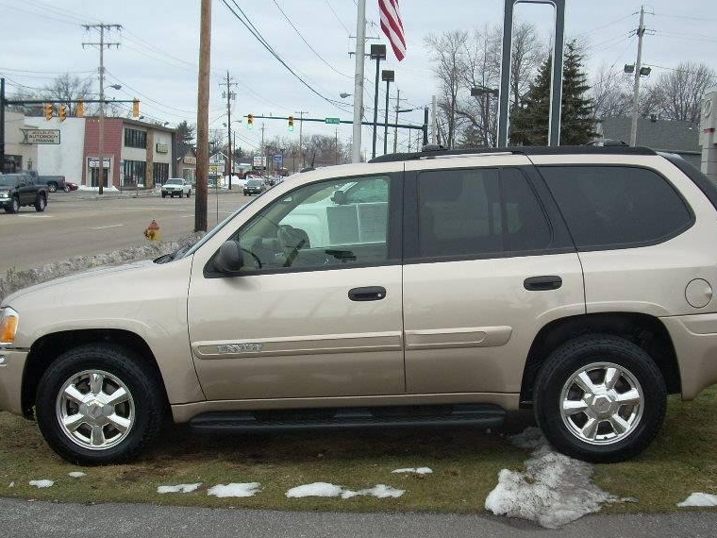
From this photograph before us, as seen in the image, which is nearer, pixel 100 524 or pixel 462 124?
pixel 100 524

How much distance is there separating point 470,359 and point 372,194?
3.80 ft

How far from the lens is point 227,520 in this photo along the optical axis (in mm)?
4338

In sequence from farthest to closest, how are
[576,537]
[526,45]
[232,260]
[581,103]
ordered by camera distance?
[526,45], [581,103], [232,260], [576,537]

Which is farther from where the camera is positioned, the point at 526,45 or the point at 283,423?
the point at 526,45

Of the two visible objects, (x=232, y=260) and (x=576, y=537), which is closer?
(x=576, y=537)

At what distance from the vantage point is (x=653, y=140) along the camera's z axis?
58781 mm

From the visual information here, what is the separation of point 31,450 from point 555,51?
9.79m

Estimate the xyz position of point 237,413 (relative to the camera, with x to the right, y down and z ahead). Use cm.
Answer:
(-73, 87, 514)

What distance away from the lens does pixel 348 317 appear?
4908 mm

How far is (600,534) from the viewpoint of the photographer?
4.09m

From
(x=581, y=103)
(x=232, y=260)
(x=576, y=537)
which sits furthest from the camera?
(x=581, y=103)

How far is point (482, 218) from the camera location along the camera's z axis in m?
5.12

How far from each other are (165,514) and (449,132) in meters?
62.5

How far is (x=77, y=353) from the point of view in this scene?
5.07 m

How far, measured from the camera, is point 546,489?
4.58 meters

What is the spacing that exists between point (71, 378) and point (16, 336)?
425 millimetres

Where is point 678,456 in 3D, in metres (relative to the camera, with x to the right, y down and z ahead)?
(1.97, 1.15, 5.17)

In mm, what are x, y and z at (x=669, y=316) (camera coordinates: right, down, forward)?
(1801, 276, 4905)

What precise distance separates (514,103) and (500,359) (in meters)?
56.9

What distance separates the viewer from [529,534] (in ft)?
13.5

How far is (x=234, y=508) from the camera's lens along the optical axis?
4498 mm

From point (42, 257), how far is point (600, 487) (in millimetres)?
15470
